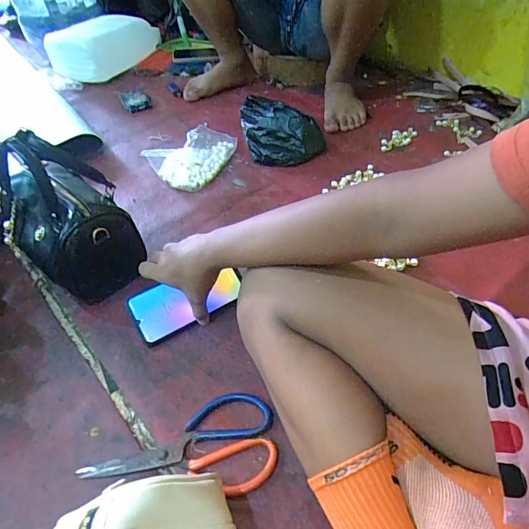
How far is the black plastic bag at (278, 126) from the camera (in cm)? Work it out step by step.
Opposite edges: (242, 132), (323, 132)
Physical size ≈ 17.4 cm
Size in pixels = 323 − 242 = 81 px
Focal length ≈ 410 px
Distance from the camera = focal length × physical size ÷ size in pixels = 410 × 17.4 ÷ 81 = 88.1 cm
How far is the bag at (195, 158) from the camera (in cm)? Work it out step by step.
Opposite edges: (157, 175), (236, 139)
Physical size ≈ 18.3 cm
Size in pixels = √((236 − 157)² + (175 − 139)²) = 87 px
Distance from the camera = focal length × physical size ÷ size in pixels = 410 × 18.3 ÷ 87 = 86.2 cm
